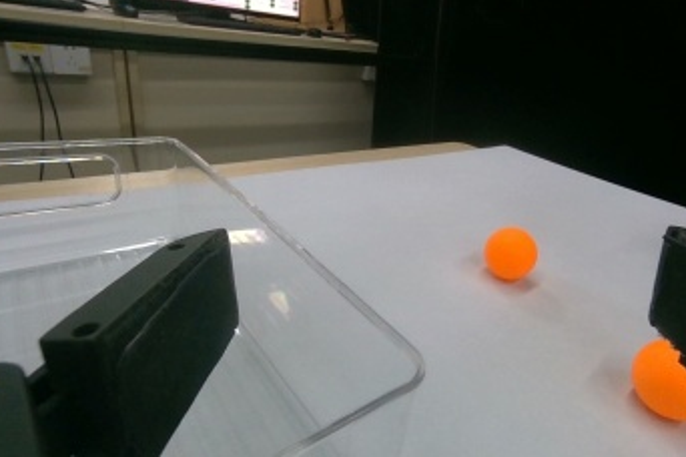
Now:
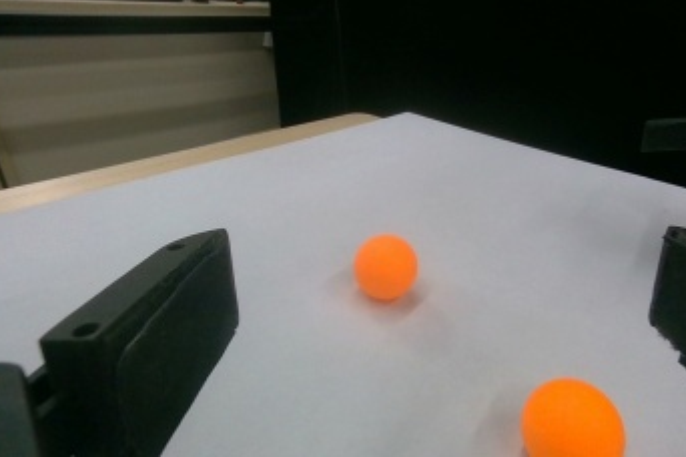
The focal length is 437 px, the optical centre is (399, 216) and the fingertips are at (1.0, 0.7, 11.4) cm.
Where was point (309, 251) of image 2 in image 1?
[439, 238]
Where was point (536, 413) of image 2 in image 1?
[643, 365]
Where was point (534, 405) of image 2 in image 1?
[641, 360]
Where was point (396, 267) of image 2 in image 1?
[520, 254]
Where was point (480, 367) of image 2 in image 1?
[589, 337]
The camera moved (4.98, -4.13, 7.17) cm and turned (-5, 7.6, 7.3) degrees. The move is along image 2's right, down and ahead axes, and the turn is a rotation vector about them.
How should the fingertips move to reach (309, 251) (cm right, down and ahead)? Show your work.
Match in image 1: (439, 238)
Lens distortion: small
Without the rotation = (439, 238) rotated by (5, -7.6, -7.3) degrees = (381, 198)
Parallax in x = 381 - 309 = 72 px
Pixels from centre = 381 - 399 = -18 px
Depth = (focal length * move right - pixels from centre * move ahead) / parallax = (437 * 4.98 - (-18) * 7.17) / 72 = (2176.26 - (-129.06)) / 72 = 2305.32 / 72 = 32.0 cm
Right of the camera = (x - centre x) * depth / focal length = (309 - 399) * 32.0 / 437 = -6.6 cm
Down from the camera = (y - centre y) * depth / focal length = (251 - 216) * 32.0 / 437 = 2.6 cm
Offset = (right, down, depth) - fingertips = (-6.6, 2.6, 32.0) - (1.0, 0.7, 11.4) = (-7.6, 1.9, 20.6) cm
Between the fingers? no
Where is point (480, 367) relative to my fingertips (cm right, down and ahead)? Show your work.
Match in image 1: (589, 337)
Lens distortion: small
Without the rotation = (589, 337) rotated by (5, -7.6, -7.3) degrees = (531, 272)
Parallax in y = 272 - 367 = -95 px
Pixels from centre = 272 - 216 = 56 px
Depth = (focal length * move down - pixels from centre * move ahead) / parallax = (437 * (-4.13) - 56 * 7.17) / (-95) = (-1804.81 - 401.52) / (-95) = -2206.33 / (-95) = 23.2 cm
Right of the camera = (x - centre x) * depth / focal length = (480 - 399) * 23.2 / 437 = 4.3 cm
Down from the camera = (y - centre y) * depth / focal length = (367 - 216) * 23.2 / 437 = 8.0 cm
Offset = (right, down, depth) - fingertips = (4.3, 8.0, 23.2) - (1.0, 0.7, 11.4) = (3.3, 7.3, 11.8) cm
Between the fingers? no
